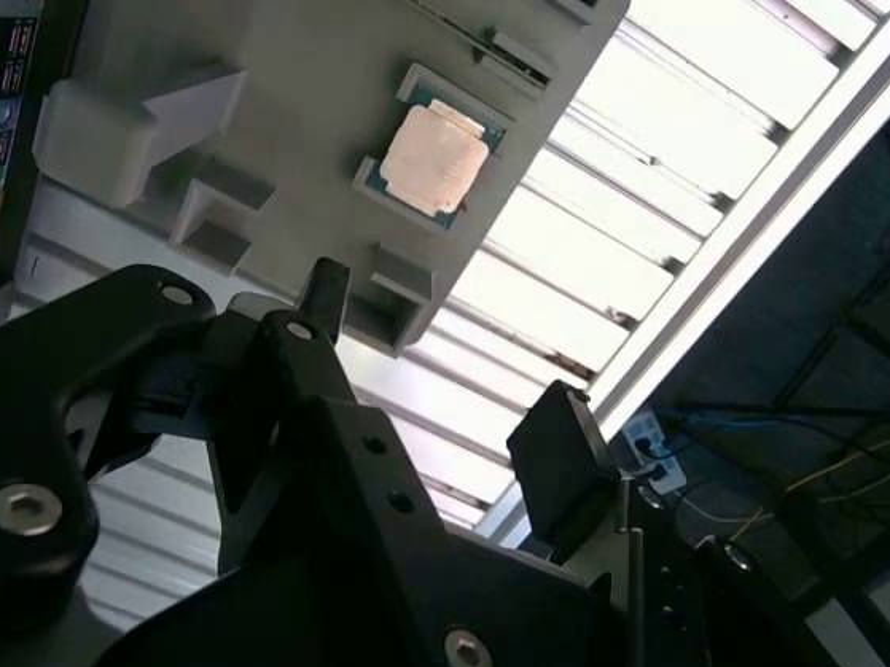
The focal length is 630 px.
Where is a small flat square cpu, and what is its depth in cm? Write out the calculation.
Position in the image: (433, 159)
Endpoints: (393, 137), (474, 182)
Size in pixels = √((474 - 393)² + (182 - 137)²) = 93 px
True size ≈ 4.4 cm
Depth = focal length × true size / size in pixels = 630 × 4.4 / 93 = 29.8 cm
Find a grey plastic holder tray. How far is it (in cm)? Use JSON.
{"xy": [296, 96], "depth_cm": 30.2}
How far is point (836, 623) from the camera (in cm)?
152.9
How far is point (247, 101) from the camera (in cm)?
30.4
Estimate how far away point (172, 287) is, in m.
0.10
